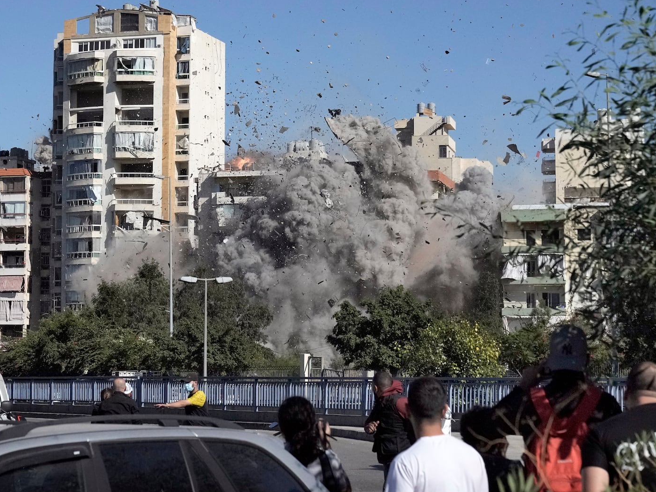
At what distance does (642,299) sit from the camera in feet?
16.0

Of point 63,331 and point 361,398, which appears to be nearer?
point 361,398

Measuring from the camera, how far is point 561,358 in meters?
4.63

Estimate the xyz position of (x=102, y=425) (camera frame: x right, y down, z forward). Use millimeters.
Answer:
(-1060, 841, 4370)

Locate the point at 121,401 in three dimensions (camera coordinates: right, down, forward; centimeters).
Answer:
(-280, 211, 1263)

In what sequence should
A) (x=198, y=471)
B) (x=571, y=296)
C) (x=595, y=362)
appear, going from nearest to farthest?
(x=198, y=471)
(x=571, y=296)
(x=595, y=362)

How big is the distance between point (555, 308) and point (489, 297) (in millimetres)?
67153

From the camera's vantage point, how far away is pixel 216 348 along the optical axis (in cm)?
4188

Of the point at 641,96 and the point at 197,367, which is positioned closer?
the point at 641,96

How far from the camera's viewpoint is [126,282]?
66.8 meters

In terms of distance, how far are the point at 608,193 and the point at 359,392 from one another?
19448 mm

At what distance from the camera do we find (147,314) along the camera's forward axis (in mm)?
61655

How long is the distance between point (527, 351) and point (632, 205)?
20.2ft

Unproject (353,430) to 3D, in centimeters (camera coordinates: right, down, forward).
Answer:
(62, 446, 2257)

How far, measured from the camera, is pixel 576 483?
4.46 metres

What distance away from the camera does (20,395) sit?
118ft

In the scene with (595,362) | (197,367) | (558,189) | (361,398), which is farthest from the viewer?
(558,189)

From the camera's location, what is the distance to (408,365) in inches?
1212

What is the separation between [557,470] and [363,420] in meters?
19.5

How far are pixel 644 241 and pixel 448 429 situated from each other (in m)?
8.36

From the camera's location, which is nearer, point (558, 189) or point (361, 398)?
point (361, 398)

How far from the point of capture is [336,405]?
80.4 ft

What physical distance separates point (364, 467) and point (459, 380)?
6278 mm
